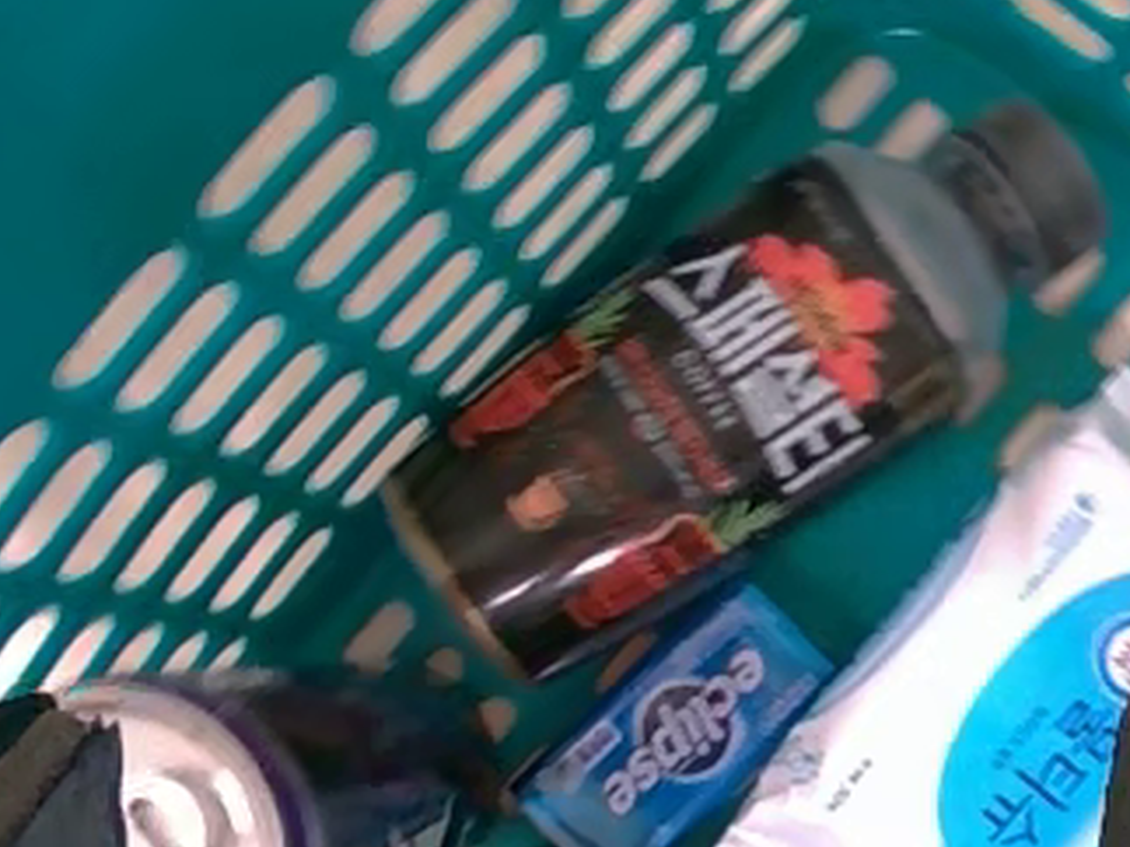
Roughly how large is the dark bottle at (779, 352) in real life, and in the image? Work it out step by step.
True size ≈ 16.0 cm
Edges: (439, 577), (1079, 156)
Size in pixels = √((1079 - 439)² + (577 - 156)²) = 766 px
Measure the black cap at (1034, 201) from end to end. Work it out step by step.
True size ≈ 3.6 cm
Edges: (974, 119), (1076, 257)
Size in pixels = √((1076 - 974)² + (257 - 119)²) = 172 px
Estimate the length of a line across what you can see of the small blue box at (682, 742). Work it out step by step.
True size ≈ 3.8 cm
Edges: (623, 683), (737, 797)
Size in pixels = √((737 - 623)² + (797 - 683)²) = 161 px
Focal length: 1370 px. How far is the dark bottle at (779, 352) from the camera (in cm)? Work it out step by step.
Distance from the camera = focal length × true size / size in pixels = 1370 × 16.0 / 766 = 28.6 cm
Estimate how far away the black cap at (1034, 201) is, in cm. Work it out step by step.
Distance from the camera = focal length × true size / size in pixels = 1370 × 3.6 / 172 = 28.7 cm
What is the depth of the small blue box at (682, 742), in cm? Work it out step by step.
Distance from the camera = focal length × true size / size in pixels = 1370 × 3.8 / 161 = 32.3 cm
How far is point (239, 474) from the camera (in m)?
0.26
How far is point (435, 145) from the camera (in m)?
0.24
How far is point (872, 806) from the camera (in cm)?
29.4
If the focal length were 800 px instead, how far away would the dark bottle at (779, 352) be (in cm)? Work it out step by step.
Distance from the camera = focal length × true size / size in pixels = 800 × 16.0 / 766 = 16.7 cm
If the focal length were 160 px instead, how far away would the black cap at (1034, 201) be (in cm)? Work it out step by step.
Distance from the camera = focal length × true size / size in pixels = 160 × 3.6 / 172 = 3.3 cm
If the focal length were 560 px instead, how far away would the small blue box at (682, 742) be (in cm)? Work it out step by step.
Distance from the camera = focal length × true size / size in pixels = 560 × 3.8 / 161 = 13.2 cm
